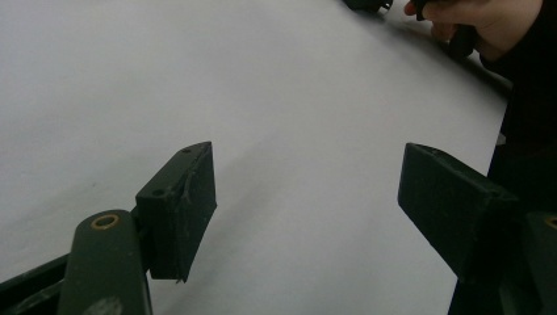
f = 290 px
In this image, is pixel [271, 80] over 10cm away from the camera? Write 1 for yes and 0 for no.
1
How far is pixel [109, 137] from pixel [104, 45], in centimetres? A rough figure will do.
7
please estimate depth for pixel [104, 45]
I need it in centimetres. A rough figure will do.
17
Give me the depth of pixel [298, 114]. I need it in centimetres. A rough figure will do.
20
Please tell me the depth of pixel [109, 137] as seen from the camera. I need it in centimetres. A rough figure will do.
15
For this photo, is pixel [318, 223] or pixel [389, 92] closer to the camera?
pixel [318, 223]
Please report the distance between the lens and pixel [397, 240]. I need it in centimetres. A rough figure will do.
18
